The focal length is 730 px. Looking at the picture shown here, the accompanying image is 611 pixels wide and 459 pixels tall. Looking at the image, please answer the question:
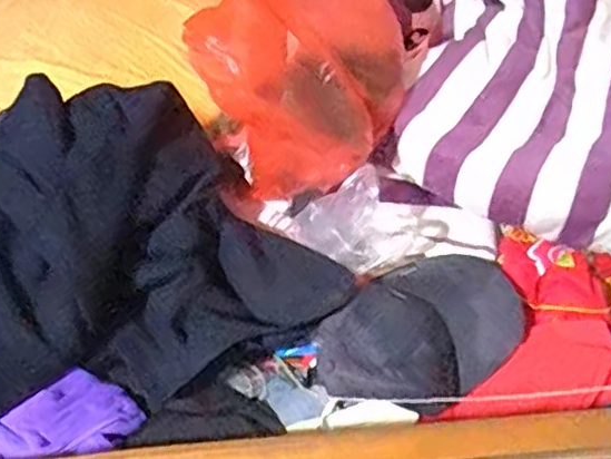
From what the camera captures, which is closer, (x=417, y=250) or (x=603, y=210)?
(x=603, y=210)

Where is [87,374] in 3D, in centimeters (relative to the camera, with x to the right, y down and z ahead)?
(-23.7, 15.8, 80.9)

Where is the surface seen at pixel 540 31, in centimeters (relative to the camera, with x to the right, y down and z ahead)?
(30.6, -25.8, 94.3)

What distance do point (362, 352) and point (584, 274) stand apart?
28.8cm

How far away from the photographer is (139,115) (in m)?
0.804

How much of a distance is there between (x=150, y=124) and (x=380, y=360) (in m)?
0.351

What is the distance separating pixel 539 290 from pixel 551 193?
122 mm

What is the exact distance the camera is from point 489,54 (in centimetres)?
93.4

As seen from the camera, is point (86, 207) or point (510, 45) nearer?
point (86, 207)

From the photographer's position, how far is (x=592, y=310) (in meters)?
0.829

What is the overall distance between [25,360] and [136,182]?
0.223 meters

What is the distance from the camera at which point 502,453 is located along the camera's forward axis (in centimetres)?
61.6

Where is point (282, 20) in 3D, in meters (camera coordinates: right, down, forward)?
(-0.025, -0.223, 0.786)

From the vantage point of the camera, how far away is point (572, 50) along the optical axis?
90.8 centimetres

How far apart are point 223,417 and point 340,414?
0.409ft

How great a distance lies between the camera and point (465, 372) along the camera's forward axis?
80.1 cm

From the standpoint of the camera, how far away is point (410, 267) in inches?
34.89

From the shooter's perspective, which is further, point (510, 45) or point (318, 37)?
point (510, 45)

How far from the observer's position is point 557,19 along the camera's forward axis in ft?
3.026

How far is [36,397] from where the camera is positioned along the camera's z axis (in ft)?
2.582

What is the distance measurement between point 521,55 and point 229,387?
55.0cm
